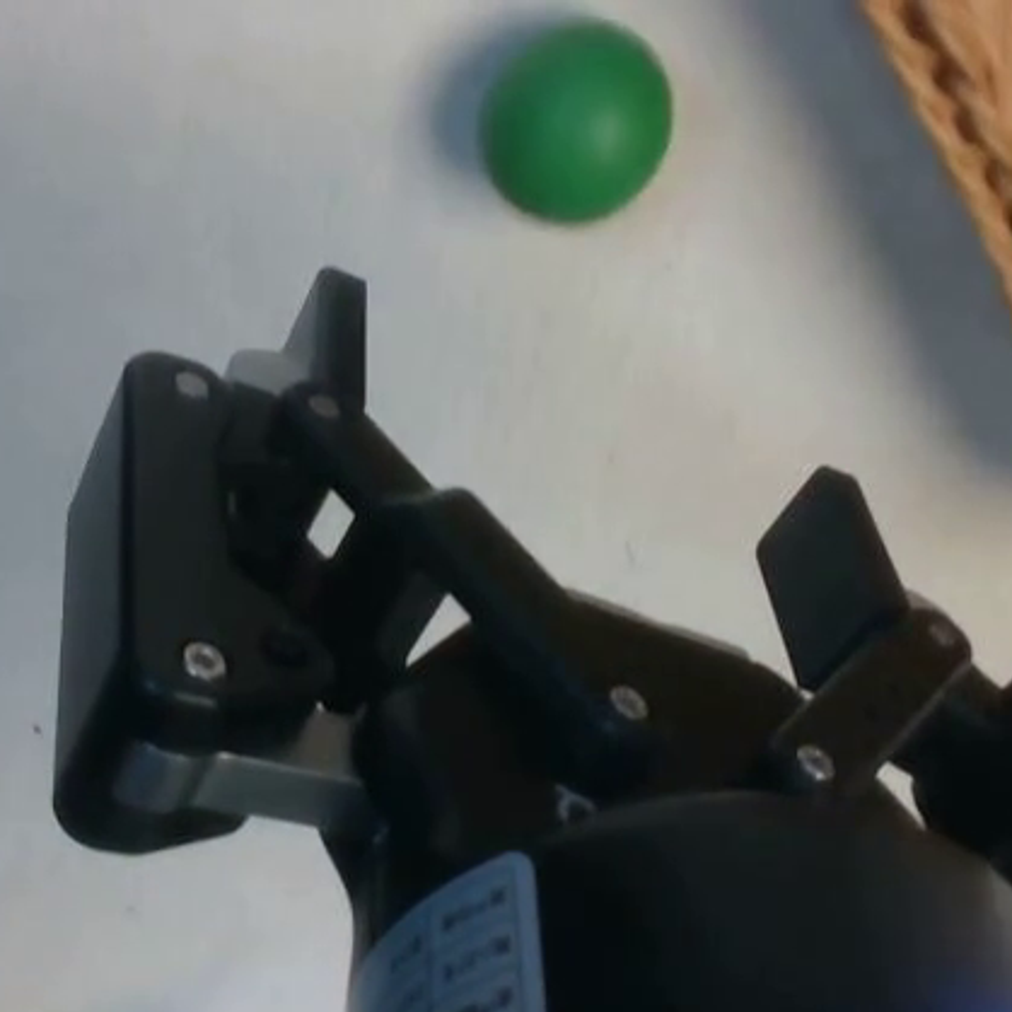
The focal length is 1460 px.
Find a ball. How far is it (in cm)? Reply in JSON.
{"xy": [578, 117], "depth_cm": 31.7}
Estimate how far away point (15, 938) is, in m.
0.541
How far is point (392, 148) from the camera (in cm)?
35.9
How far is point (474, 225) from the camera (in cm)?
37.3
